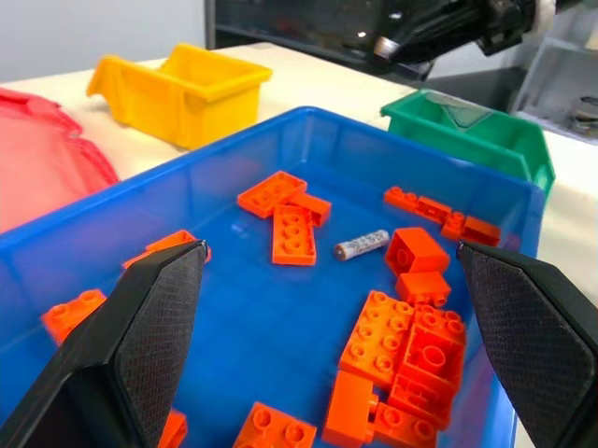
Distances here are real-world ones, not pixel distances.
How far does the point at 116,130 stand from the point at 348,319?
1.160 ft

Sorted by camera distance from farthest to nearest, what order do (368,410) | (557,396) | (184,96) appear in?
(184,96), (368,410), (557,396)

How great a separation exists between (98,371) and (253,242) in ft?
0.744

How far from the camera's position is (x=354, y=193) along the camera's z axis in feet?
1.172

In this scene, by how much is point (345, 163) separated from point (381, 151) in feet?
0.132

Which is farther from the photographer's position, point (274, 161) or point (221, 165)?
point (274, 161)

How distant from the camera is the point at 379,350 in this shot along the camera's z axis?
20.9 cm

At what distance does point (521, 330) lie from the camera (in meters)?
0.072

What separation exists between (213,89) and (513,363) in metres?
0.339

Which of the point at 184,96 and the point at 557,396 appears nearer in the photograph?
the point at 557,396

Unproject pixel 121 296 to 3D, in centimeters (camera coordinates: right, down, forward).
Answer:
(-3.3, 1.3, 6.7)

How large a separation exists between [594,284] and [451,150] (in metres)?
0.163

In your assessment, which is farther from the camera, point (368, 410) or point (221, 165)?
point (221, 165)

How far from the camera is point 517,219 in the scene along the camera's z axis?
0.935ft

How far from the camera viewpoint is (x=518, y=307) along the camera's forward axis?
2.91 inches

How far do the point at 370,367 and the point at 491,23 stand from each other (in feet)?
0.810

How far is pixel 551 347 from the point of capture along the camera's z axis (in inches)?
2.52

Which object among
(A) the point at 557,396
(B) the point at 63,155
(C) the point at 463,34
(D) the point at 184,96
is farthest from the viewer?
(D) the point at 184,96

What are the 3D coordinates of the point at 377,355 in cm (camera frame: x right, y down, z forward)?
(4.4, 7.3, 20.6)

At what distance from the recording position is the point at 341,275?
0.265 metres

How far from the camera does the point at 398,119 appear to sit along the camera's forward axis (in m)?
0.356

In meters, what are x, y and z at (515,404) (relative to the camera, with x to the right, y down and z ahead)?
(0.045, 0.037, 0.075)

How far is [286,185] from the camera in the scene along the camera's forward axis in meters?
0.335
